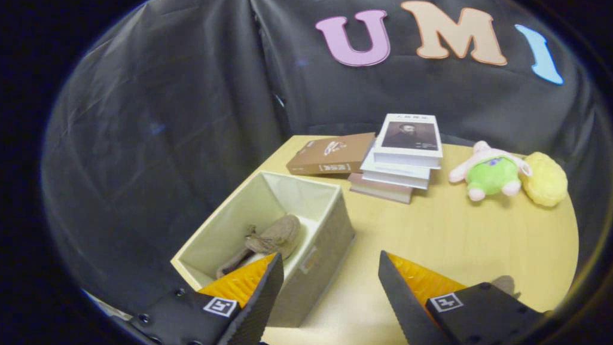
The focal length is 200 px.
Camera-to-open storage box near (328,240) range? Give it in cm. 28.5
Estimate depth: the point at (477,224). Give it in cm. 29.0
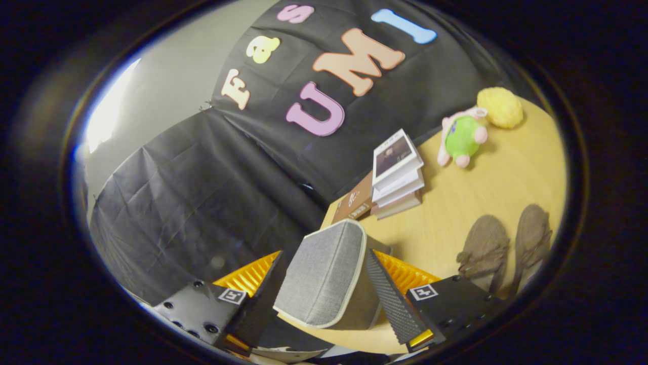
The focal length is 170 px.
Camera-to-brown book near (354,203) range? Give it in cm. 62.9
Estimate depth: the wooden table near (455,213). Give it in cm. 29.7
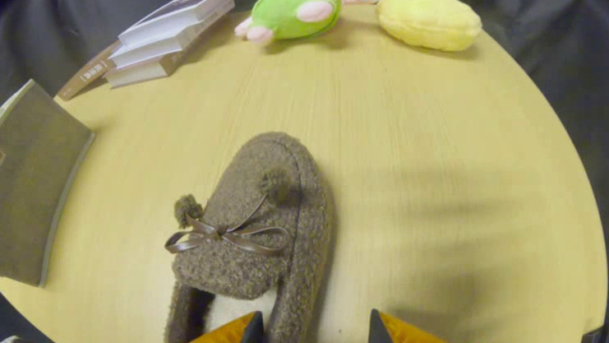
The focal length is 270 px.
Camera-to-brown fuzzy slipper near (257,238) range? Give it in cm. 15.6
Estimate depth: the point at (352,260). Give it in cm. 19.0
